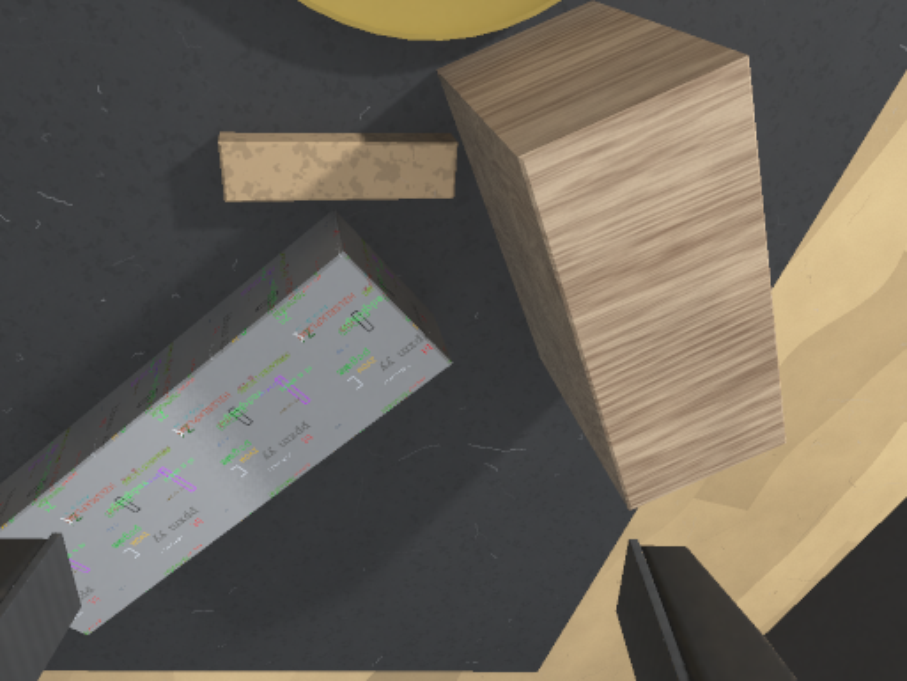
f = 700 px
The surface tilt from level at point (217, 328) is 90°.
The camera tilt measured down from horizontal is 55°.
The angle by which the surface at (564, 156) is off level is 0°.
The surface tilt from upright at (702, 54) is 0°.
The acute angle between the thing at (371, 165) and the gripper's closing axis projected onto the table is 2°.
